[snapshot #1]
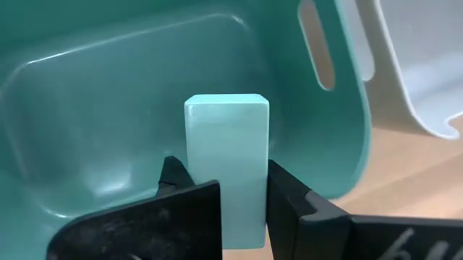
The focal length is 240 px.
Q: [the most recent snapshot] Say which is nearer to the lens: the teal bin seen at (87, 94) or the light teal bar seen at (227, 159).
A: The light teal bar is nearer.
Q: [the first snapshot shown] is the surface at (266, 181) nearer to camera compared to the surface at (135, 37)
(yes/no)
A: yes
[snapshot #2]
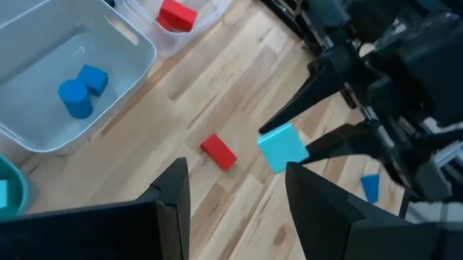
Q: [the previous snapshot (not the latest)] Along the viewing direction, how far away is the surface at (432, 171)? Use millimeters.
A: The surface at (432, 171) sits about 197 mm away.
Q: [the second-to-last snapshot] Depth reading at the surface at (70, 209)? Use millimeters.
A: Around 154 mm.
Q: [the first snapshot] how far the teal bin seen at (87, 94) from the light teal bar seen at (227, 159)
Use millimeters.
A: It comes to 126 mm.
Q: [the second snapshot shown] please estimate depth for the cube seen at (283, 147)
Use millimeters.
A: Estimated at 195 mm.
